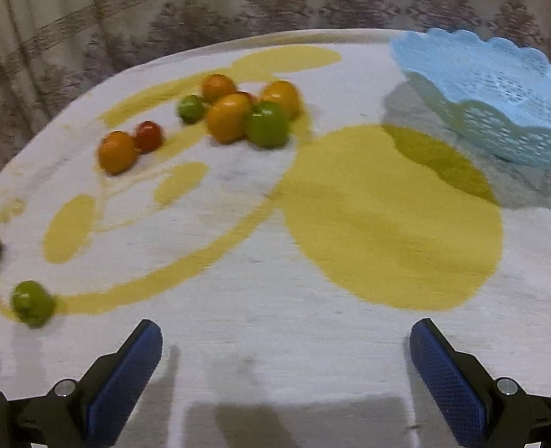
Q1. The spot at x=388, y=152 vs the spot at x=292, y=239: how much deeper into the scene is the first? Tell me briefly.
A1. Roughly 36 mm farther from the camera.

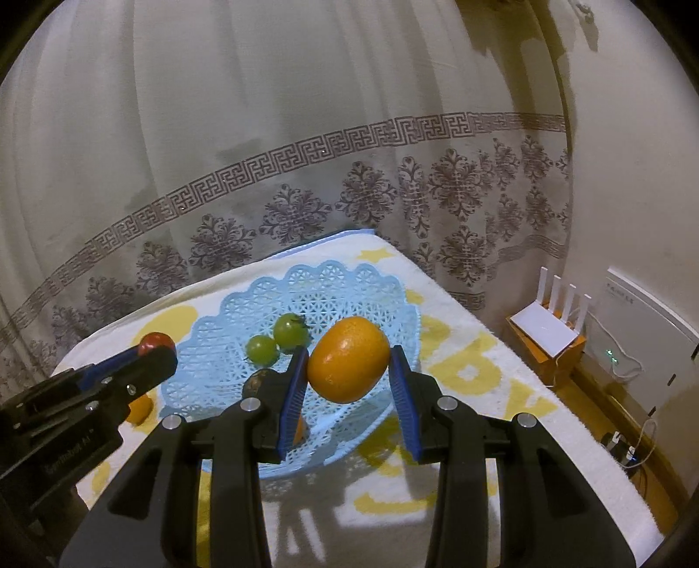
Q2. The spot at x=149, y=419 vs the spot at x=418, y=351: how much deeper into the scene is the first? Tell me briefly.
A2. Roughly 67 mm farther from the camera.

